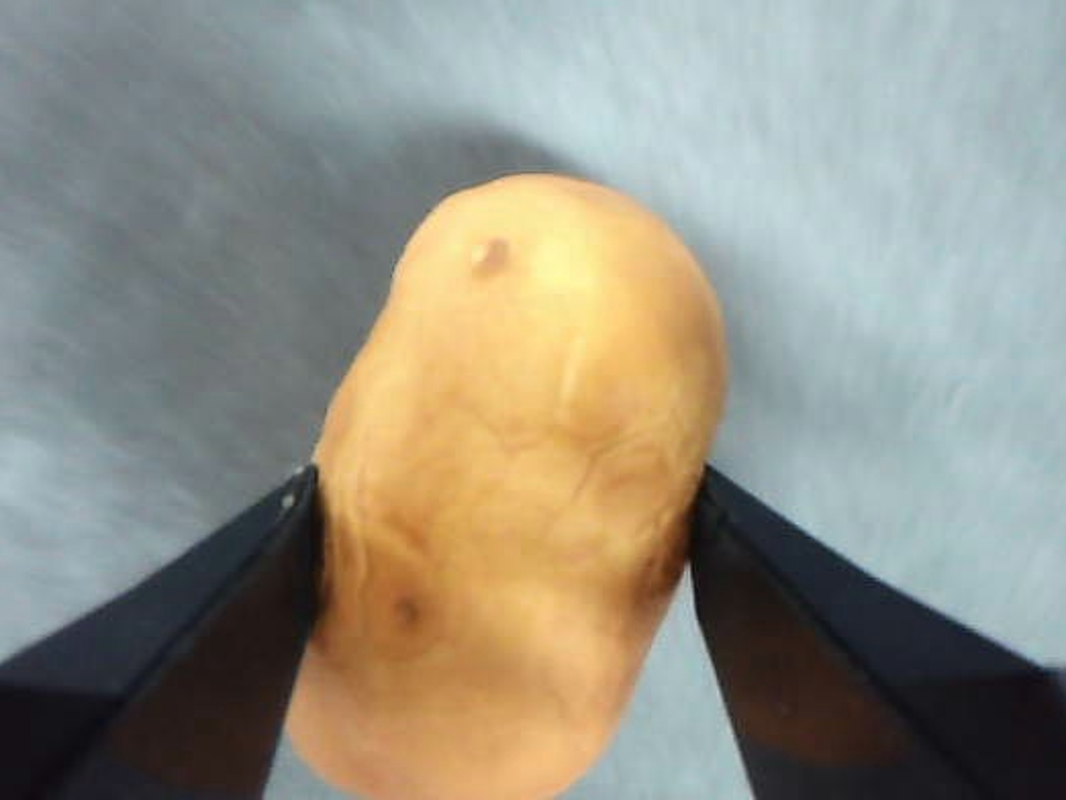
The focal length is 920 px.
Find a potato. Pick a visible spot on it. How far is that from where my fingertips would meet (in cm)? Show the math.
Where the fingertips would meet: at (502, 498), depth ~ 13.3 cm
Potato: at (521, 472), depth ~ 11.0 cm
Ahead = object depth - fingertip depth = 11.0 - 13.3 = -2.3 cm
Right of the fingertips ~ 0.2 cm
Down from the fingertips ~ -0.8 cm
Distance = sqrt(ahead**2 + right**2 + down**2) = sqrt((-2.3)**2 + 0.2**2 + (-0.8)**2) = 2.4 cm
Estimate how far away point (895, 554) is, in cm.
16.8
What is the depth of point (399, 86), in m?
0.186
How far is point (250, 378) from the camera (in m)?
0.189
